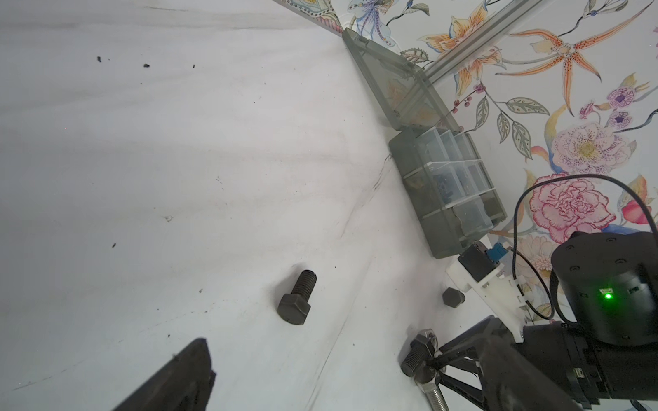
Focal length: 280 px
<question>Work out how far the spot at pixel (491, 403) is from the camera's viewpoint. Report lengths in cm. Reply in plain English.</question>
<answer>The spot at pixel (491, 403) is at a depth of 8.8 cm.</answer>
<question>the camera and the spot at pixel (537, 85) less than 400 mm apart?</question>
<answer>No.</answer>
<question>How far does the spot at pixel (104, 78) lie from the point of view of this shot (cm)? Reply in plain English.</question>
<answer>Along the camera's viewing axis, the spot at pixel (104, 78) is 20.9 cm out.</answer>
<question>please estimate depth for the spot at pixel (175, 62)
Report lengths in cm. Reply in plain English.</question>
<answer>The spot at pixel (175, 62) is at a depth of 25.0 cm.</answer>
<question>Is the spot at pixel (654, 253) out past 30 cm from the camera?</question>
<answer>No.</answer>
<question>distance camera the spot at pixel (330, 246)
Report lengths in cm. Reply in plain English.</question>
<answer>The spot at pixel (330, 246) sits 29.2 cm from the camera.</answer>
